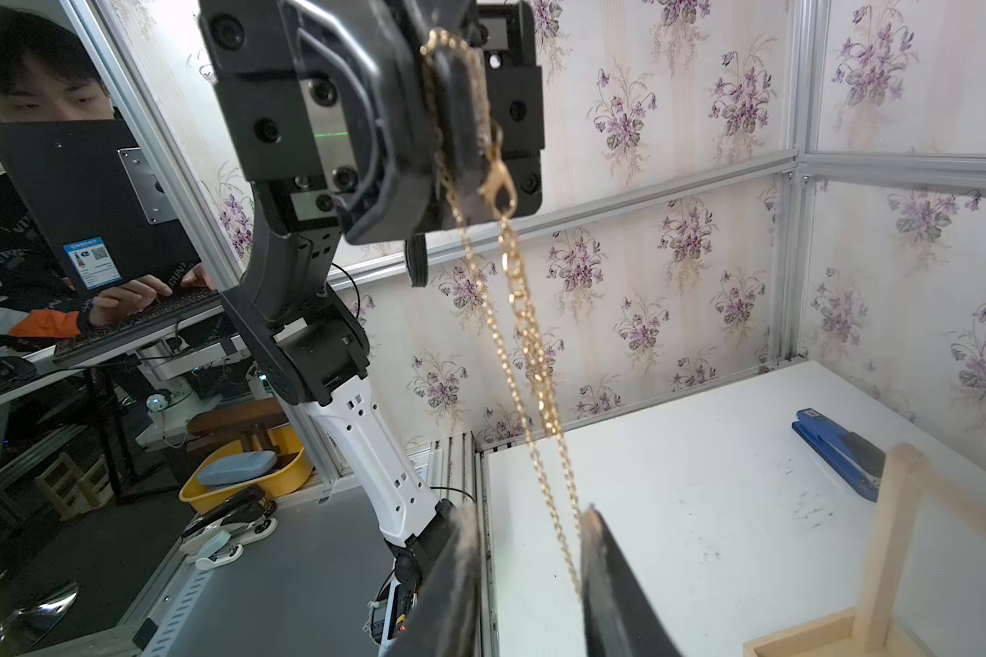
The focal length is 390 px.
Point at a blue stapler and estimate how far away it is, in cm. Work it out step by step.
Pixel: (853, 455)
Edge pixels: (829, 464), (858, 435)
Apparent span = √((858 - 829)² + (464 - 435)²) = 41 px
Real span ≈ 5.7 cm
Distance = focal length × real span / apparent span = 390 × 5.7 / 41 = 54.2 cm
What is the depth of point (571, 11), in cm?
59.9
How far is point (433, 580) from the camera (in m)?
0.072
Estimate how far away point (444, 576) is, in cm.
7.3
